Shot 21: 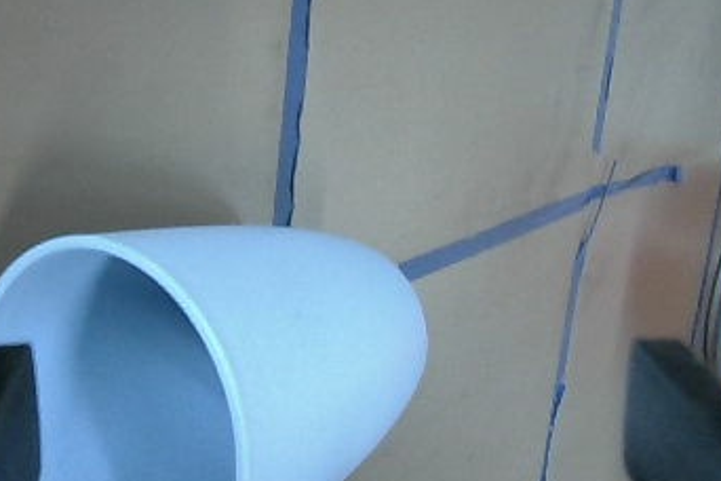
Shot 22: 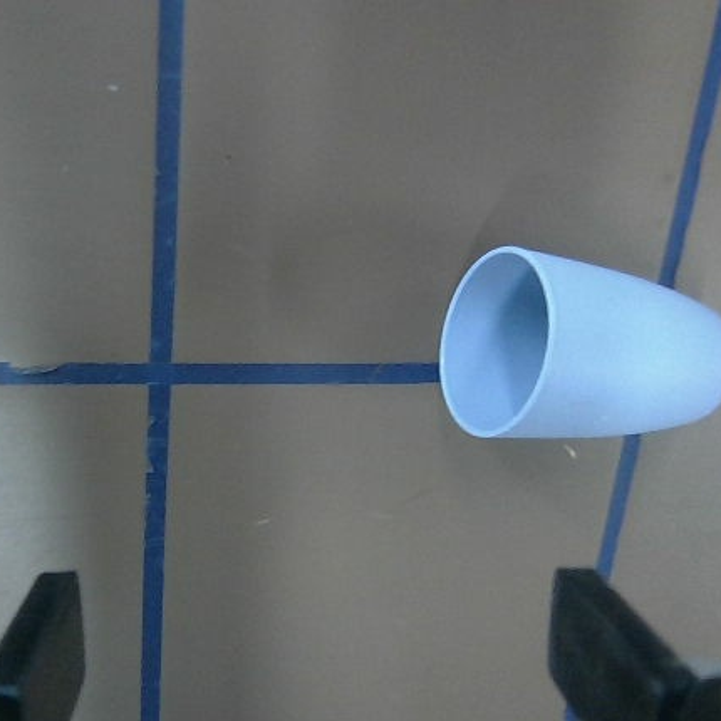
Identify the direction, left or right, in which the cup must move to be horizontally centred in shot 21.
right
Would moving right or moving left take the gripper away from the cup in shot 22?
left
